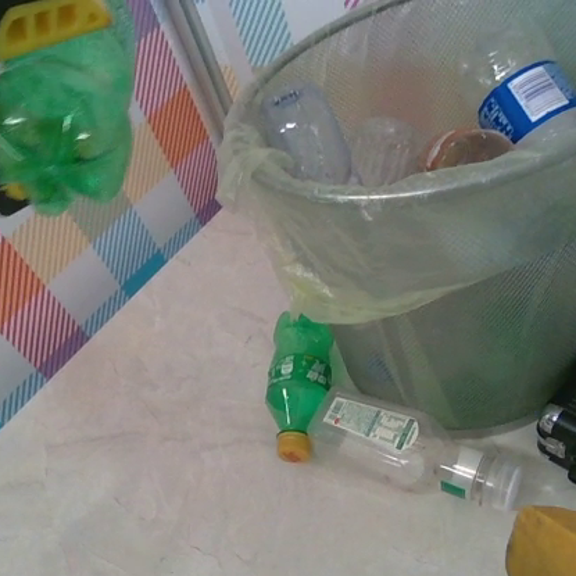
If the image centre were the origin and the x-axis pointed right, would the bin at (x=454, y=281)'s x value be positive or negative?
positive
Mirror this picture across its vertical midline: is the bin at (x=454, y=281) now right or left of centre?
left
